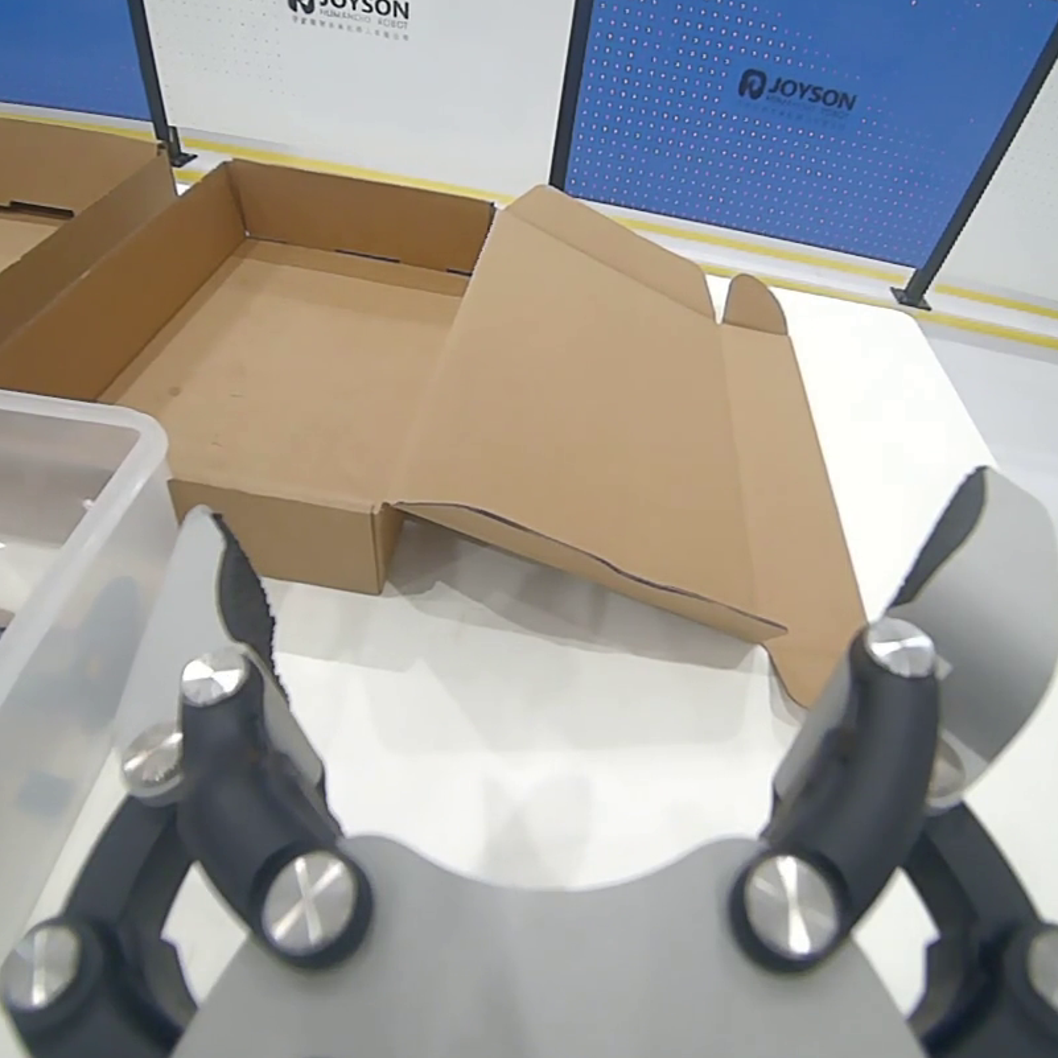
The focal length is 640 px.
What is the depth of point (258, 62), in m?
2.159
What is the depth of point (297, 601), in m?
0.308
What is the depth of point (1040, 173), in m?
2.120
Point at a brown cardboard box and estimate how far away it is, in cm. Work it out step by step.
Pixel: (568, 406)
Edges: (58, 298), (828, 481)
Size in the image = √((828 - 58)² + (481 - 298)²) = 791 px
Actual size ≈ 48.2 cm
Depth = focal length × actual size / size in the image = 640 × 48.2 / 791 = 39.0 cm
